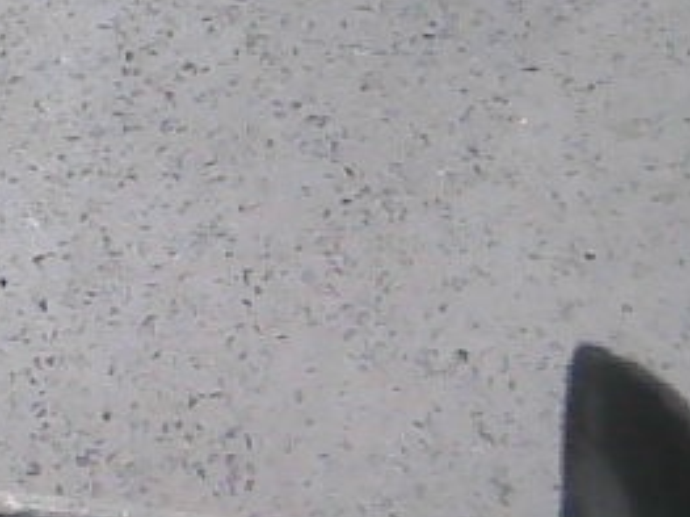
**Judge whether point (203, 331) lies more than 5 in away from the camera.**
Yes.

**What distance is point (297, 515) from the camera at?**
Roughly 272 mm.

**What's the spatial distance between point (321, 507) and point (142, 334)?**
Roughly 52 mm.

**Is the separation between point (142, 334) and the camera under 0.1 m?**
No.

